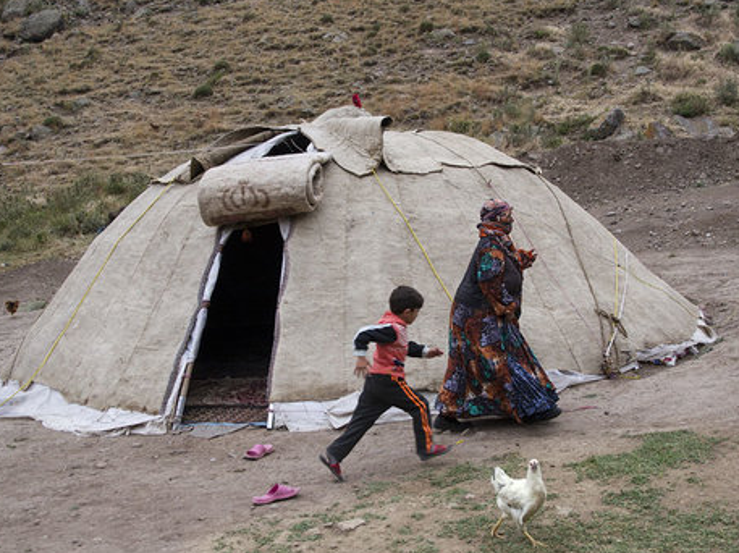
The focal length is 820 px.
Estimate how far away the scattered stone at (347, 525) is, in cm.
388.5
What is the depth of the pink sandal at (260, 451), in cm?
523.4
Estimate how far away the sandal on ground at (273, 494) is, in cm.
445.7
